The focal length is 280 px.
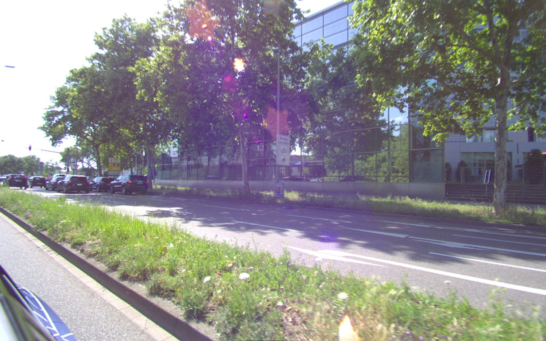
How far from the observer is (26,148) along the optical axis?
41.8 metres

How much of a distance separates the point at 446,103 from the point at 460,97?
71 centimetres

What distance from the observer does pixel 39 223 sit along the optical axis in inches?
281

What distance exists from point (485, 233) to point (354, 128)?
22507mm

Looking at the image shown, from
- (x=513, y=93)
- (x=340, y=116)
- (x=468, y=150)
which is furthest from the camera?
(x=468, y=150)

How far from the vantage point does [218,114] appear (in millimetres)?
21559

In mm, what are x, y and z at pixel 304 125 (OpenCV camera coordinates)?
(2961, -3524, 23415)

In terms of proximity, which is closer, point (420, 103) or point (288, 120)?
point (420, 103)

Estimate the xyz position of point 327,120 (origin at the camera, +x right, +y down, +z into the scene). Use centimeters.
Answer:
(652, -535, 3146)

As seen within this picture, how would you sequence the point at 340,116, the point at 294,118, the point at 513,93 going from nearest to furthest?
the point at 513,93
the point at 294,118
the point at 340,116

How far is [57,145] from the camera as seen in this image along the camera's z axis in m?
40.4

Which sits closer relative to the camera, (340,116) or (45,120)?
(340,116)

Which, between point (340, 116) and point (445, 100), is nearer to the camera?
point (445, 100)

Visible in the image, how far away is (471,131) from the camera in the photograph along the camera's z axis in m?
14.4

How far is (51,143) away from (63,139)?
267cm

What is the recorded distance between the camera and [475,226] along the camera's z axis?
10075 mm

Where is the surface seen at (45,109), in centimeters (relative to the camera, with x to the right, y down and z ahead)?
(-2937, -763, 3724)

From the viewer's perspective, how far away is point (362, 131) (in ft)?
97.3

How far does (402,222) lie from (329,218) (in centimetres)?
273

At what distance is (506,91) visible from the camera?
10879 millimetres

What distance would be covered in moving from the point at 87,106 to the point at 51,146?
18126 millimetres

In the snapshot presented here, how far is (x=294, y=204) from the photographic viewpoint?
15.7 metres

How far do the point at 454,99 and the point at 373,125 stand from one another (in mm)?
14744
